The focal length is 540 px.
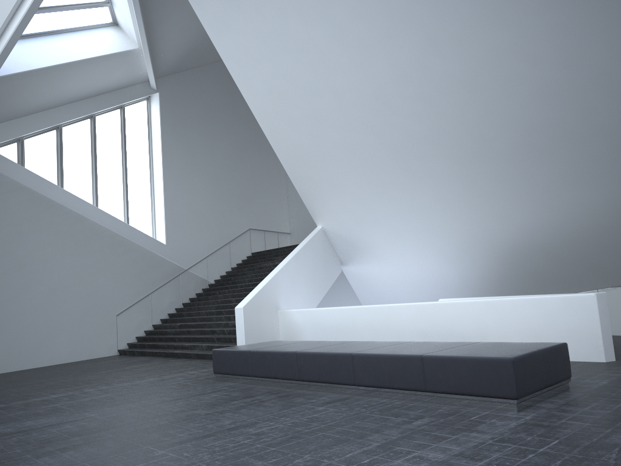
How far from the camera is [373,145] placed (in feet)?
42.5

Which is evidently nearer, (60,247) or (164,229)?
(60,247)

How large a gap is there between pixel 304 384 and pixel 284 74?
7.59m

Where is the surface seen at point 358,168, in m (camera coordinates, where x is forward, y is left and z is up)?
(14.11, -1.26, 1.68)

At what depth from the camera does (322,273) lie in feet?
58.1

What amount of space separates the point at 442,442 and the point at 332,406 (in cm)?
215

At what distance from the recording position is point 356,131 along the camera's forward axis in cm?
1289

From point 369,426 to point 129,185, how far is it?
16166mm

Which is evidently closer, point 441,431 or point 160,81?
point 441,431

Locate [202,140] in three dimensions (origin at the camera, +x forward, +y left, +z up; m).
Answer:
(22.42, 4.49, 3.86)

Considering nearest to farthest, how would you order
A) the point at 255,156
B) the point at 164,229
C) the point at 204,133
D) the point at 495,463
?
the point at 495,463, the point at 164,229, the point at 204,133, the point at 255,156

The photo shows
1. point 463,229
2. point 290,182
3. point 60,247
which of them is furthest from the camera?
point 290,182

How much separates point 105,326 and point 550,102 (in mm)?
14300

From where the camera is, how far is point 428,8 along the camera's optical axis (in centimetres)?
903

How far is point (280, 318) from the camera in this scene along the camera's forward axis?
563 inches

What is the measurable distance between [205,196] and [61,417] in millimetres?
15332

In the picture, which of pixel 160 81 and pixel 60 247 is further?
pixel 160 81

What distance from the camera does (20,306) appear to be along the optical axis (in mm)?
14896

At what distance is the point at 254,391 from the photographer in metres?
8.32

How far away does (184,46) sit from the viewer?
1999 centimetres

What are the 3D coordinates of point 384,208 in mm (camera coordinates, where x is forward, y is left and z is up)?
(14986, -2053, 684)

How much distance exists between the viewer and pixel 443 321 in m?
10.6

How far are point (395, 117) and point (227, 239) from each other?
42.0 feet
